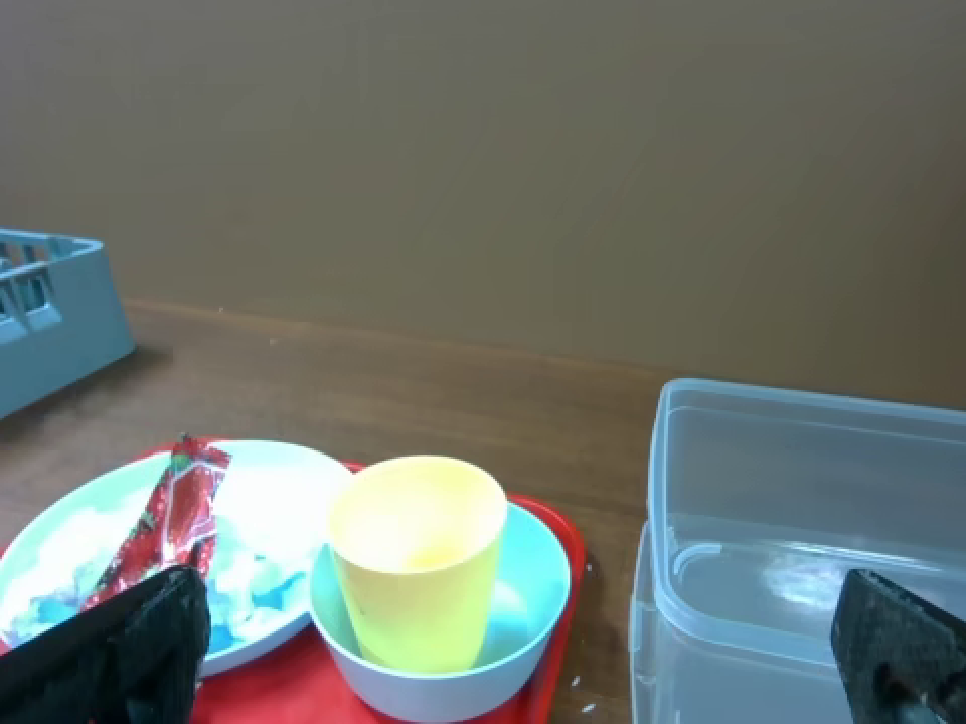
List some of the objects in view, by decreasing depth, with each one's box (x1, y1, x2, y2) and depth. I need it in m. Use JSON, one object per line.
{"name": "light blue bowl", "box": [312, 503, 570, 724], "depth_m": 0.330}
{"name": "red snack wrapper", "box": [85, 434, 231, 609], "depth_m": 0.326}
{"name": "yellow cup", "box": [328, 457, 507, 674], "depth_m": 0.308}

